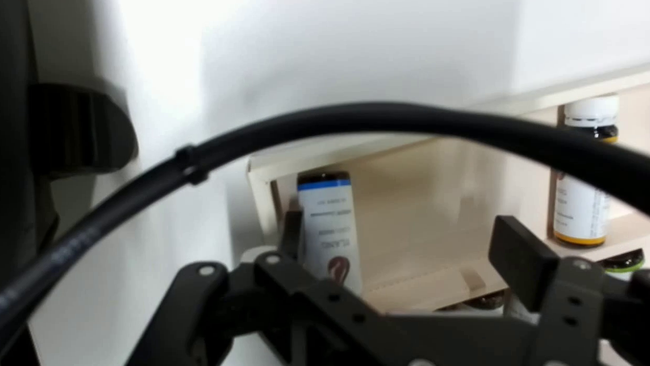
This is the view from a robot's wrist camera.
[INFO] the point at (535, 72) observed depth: 191 mm
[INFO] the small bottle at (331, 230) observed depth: 168 mm
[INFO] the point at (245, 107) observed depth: 172 mm
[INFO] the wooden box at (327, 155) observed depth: 165 mm
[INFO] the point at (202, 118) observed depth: 170 mm
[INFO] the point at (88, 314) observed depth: 183 mm
